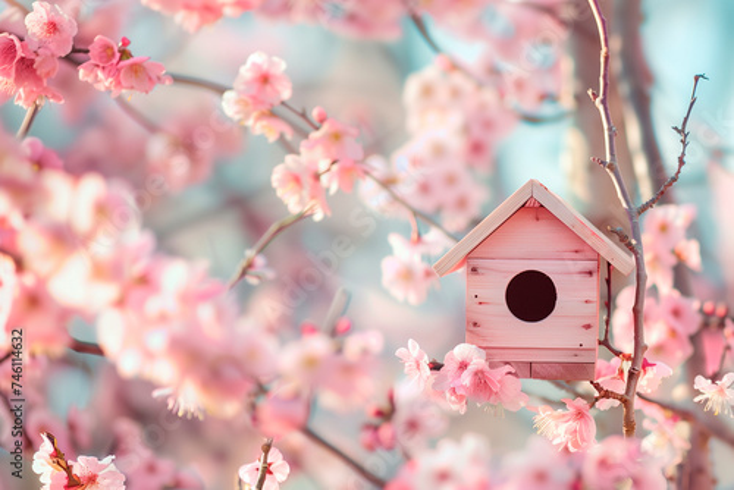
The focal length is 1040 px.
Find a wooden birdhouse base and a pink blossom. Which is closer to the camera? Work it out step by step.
Wooden birdhouse base: pixel (552, 370), depth ≈ 61.7 cm
Pink blossom: pixel (121, 69), depth ≈ 70.1 cm
Compare the depths: 61.7 < 70.1
Closer to the camera: wooden birdhouse base
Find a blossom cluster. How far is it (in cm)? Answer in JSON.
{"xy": [464, 377], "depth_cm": 59.8}
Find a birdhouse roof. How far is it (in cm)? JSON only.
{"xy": [555, 210], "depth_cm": 61.0}
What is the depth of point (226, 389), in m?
0.521
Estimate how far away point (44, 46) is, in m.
0.687
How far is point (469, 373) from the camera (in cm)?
59.8
